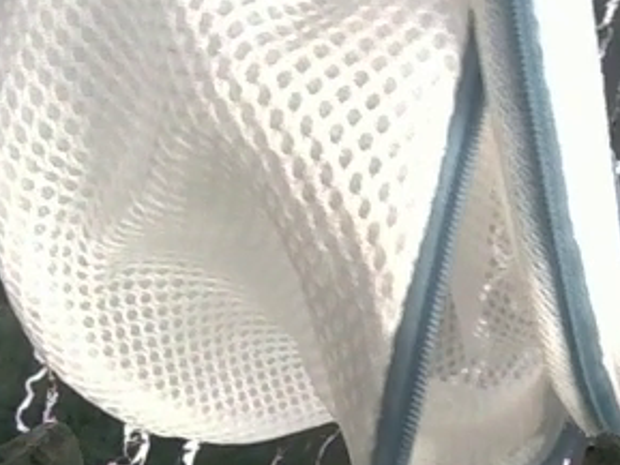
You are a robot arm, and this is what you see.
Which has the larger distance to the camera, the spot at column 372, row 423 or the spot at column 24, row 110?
spot at column 24, row 110
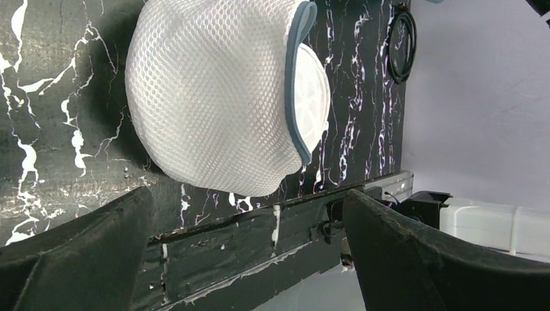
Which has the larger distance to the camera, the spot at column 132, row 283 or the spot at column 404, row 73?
spot at column 404, row 73
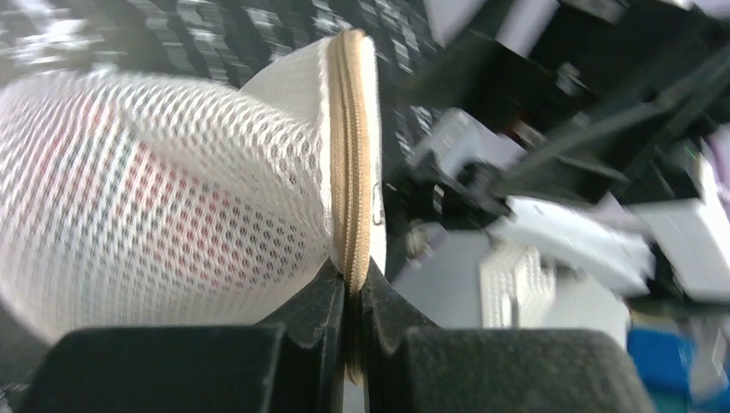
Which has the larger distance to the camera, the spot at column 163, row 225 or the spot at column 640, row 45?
spot at column 640, row 45
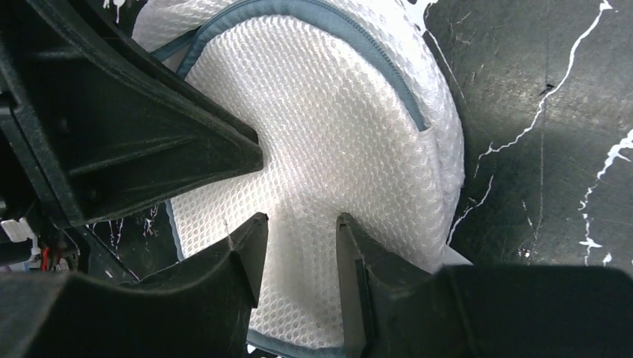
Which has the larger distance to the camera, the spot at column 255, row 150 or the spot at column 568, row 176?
spot at column 255, row 150
